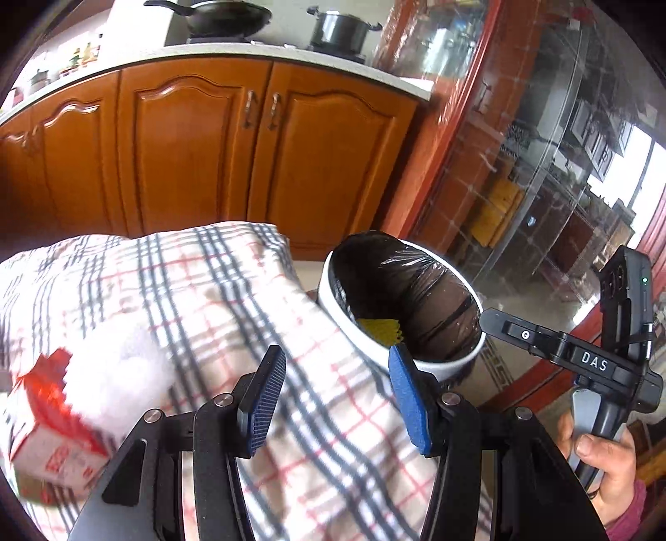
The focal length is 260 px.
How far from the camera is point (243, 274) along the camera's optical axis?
262mm

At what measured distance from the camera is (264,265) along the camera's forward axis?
276mm

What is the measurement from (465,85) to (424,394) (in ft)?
2.813

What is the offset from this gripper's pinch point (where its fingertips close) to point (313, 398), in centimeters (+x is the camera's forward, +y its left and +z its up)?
(5.6, 1.7, -5.3)

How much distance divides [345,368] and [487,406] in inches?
23.20

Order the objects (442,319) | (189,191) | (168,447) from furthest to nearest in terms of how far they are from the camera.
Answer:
(189,191), (442,319), (168,447)

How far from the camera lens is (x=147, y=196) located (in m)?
0.650

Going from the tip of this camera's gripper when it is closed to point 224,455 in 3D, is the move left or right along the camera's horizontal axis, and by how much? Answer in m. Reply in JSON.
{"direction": "left", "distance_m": 0.028}

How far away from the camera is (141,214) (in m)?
0.684

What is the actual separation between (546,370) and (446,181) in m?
0.594

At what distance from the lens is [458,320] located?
33.2 centimetres

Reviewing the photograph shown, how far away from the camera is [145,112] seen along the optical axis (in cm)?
46.3

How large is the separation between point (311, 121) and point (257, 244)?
20.89 inches

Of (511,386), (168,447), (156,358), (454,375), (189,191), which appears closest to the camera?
(168,447)

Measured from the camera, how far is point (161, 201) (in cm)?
68.0

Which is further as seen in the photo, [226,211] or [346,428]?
[226,211]

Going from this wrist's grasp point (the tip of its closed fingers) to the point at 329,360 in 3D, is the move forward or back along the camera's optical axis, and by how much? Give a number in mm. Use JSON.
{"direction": "forward", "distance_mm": 79}

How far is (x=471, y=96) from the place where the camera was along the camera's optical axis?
0.547 m

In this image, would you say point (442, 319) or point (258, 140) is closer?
point (442, 319)

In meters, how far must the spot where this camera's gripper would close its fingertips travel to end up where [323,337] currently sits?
0.093

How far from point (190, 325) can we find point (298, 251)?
2.561ft

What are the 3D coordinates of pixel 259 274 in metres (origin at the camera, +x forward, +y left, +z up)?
(0.266, 0.080, 0.011)

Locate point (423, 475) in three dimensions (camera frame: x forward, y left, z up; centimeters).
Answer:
(15.1, -6.7, -14.7)

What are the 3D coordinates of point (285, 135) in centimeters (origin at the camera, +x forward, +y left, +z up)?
(64.6, 14.3, 42.7)

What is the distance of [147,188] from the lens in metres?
0.631

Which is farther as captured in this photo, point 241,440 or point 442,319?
point 442,319

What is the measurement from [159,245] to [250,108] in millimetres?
533
